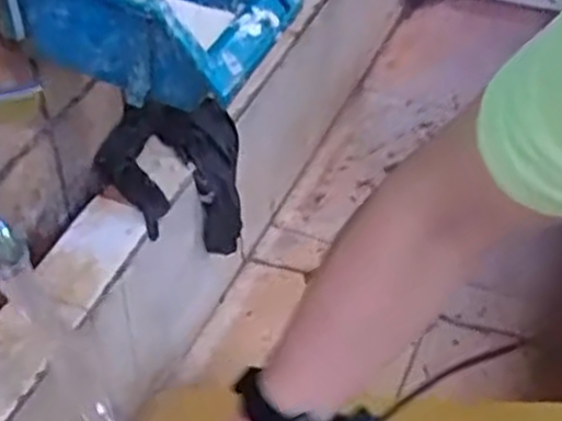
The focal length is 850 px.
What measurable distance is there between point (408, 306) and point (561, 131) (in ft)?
0.50

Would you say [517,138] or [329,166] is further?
[329,166]

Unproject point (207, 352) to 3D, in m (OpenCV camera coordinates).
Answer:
(-0.070, 0.135, 0.796)

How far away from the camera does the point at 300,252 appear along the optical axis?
0.90 meters

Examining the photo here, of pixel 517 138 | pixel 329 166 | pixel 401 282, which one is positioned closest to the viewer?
pixel 517 138

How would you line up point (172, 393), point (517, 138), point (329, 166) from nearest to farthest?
point (517, 138), point (172, 393), point (329, 166)

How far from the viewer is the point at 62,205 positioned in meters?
0.68

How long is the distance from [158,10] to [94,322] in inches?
9.12

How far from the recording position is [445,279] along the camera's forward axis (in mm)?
460

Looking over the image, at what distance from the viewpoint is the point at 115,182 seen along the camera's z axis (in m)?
0.71

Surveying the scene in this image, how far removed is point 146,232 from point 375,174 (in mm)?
417

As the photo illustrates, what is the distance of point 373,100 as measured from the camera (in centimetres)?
112.6

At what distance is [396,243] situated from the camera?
0.45 m

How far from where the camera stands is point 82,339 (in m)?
0.58

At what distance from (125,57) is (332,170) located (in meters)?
0.51

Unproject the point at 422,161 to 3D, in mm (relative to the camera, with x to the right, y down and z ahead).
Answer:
(73, -25, 452)

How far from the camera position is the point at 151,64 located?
1.700ft

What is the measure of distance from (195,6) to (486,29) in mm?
737

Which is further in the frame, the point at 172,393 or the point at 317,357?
the point at 172,393

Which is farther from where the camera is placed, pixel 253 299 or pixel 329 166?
pixel 329 166

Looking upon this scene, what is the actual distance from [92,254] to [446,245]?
0.952 ft

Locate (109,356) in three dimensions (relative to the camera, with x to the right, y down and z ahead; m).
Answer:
(-0.130, 0.111, 0.629)

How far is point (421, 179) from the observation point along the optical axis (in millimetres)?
450
